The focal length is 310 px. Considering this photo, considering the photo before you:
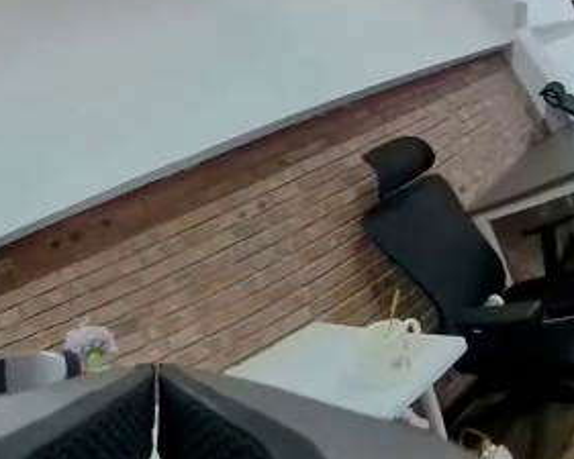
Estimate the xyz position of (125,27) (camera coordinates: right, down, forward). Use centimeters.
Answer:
(-57.4, -82.6, 96.9)

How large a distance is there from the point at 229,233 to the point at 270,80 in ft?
1.980

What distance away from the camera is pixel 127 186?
2.860 feet

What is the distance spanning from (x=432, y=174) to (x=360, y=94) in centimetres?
44.9

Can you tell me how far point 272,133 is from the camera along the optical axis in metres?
1.245

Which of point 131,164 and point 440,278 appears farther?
point 440,278

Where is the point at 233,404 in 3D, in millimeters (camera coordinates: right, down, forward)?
(-12, 49, 81)

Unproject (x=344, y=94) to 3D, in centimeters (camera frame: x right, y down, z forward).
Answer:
(25.4, -53.2, 125.6)

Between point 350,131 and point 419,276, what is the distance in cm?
66.4

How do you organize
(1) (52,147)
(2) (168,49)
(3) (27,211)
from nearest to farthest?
(3) (27,211), (1) (52,147), (2) (168,49)

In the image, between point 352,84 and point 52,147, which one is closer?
point 52,147

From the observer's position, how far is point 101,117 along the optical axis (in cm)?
85.2

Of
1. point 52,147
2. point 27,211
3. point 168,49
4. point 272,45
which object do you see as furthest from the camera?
point 272,45

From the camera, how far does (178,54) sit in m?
1.022

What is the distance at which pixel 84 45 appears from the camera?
0.885 metres

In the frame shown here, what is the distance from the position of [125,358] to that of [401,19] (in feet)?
6.844

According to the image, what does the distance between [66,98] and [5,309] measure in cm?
78.6

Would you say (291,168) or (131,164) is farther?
(291,168)

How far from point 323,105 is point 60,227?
1096 mm

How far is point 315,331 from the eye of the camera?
1030 millimetres

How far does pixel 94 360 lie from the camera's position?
0.610 meters

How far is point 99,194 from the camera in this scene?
806mm

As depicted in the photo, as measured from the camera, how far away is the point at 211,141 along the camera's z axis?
98.3 centimetres
